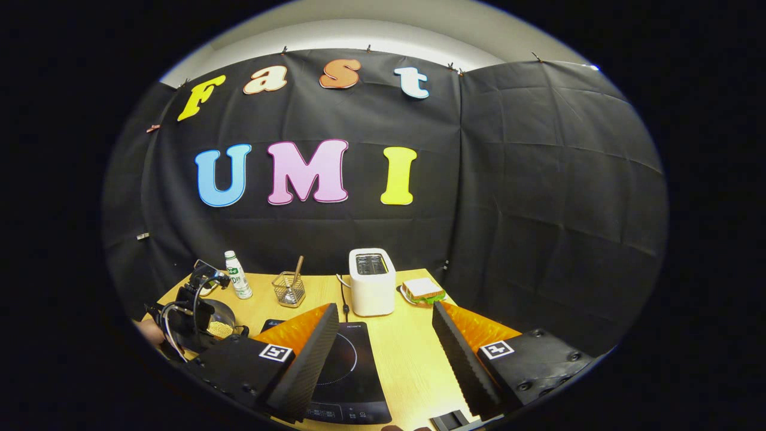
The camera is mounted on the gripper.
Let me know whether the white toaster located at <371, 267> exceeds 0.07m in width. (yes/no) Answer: yes
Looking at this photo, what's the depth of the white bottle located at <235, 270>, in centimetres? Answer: 49.6cm
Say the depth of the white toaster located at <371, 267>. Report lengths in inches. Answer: 21.6in
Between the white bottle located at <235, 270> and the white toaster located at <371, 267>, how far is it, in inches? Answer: 19.1in
